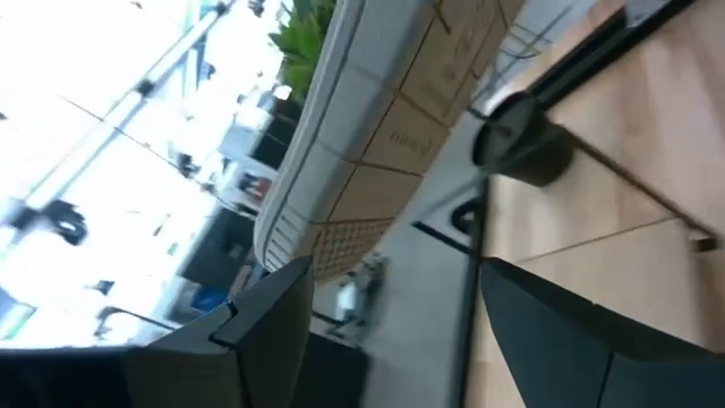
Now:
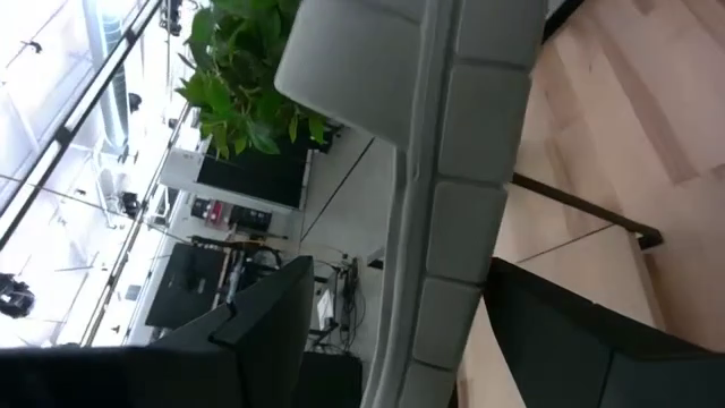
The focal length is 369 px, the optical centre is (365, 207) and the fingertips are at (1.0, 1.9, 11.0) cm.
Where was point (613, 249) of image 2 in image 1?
[665, 243]
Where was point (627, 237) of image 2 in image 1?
[683, 233]
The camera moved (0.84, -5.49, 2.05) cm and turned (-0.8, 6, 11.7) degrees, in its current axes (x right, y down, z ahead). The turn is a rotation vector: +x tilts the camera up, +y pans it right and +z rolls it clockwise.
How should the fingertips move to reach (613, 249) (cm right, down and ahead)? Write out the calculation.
Match in image 1: (665, 243)
Lens distortion: small
Without the rotation = (665, 243) rotated by (0.8, -6, -11.7) degrees = (606, 182)
Disparity in y = 182 - 249 = -67 px
Pixels from centre = 182 - 207 = -25 px
Depth = (focal length * move down - pixels from centre * move ahead) / disparity = (369 * (-5.49) - (-25) * 2.05) / (-67) = (-2025.81 - (-51.25)) / (-67) = -1974.56 / (-67) = 29.5 cm
Right of the camera ~ 20.0 cm
Down from the camera ~ 3.4 cm
From the fingertips = (right, down, depth) - fingertips = (20.0, 3.4, 29.5) - (1.0, 1.9, 11.0) = (19.0, 1.5, 18.5) cm
Between the fingers? no
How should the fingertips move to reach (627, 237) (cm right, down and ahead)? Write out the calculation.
Match in image 1: (683, 233)
Lens distortion: small
Without the rotation = (683, 233) rotated by (0.8, -6, -11.7) degrees = (620, 170)
Disparity in y = 170 - 237 = -67 px
Pixels from centre = 170 - 207 = -37 px
Depth = (focal length * move down - pixels from centre * move ahead) / disparity = (369 * (-5.49) - (-37) * 2.05) / (-67) = (-2025.81 - (-75.85)) / (-67) = -1949.96 / (-67) = 29.1 cm
Right of the camera ~ 20.9 cm
Down from the camera ~ 2.4 cm
From the fingertips = (right, down, depth) - fingertips = (20.9, 2.4, 29.1) - (1.0, 1.9, 11.0) = (19.9, 0.5, 18.1) cm
Between the fingers? no
